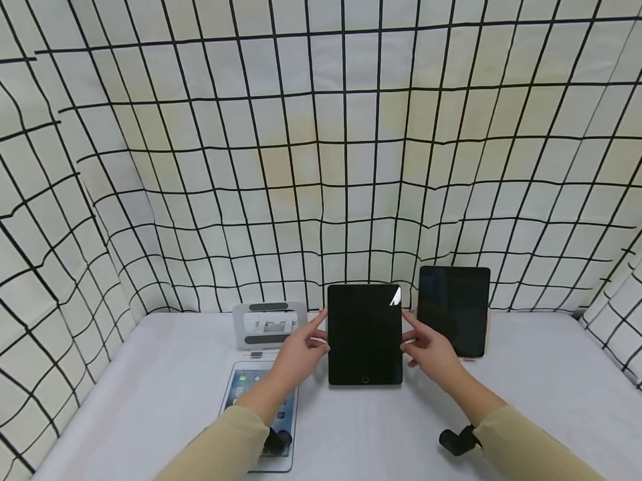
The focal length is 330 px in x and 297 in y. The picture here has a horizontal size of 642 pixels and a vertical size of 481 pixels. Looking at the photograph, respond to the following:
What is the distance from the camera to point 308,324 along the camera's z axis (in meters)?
0.563

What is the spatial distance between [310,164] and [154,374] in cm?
52.6

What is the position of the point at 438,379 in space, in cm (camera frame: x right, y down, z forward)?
(18.1, 23.8, 50.0)

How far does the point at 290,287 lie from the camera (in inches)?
29.44

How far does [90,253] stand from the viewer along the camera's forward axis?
561 mm

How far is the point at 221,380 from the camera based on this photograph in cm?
61.2

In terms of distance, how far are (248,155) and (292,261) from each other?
268mm

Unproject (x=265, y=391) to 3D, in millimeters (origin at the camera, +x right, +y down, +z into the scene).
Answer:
(-78, 237, 461)

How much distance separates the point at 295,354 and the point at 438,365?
225 mm

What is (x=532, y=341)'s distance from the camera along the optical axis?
0.661m

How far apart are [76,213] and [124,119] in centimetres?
19.1

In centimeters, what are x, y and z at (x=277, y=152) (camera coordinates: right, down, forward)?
(-7.6, -17.1, 57.0)

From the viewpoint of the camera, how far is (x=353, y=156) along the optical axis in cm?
57.0

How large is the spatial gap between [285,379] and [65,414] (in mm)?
370

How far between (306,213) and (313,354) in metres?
0.291

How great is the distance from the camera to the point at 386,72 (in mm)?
494

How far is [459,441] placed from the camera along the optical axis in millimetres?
472

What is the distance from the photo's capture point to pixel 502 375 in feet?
1.976
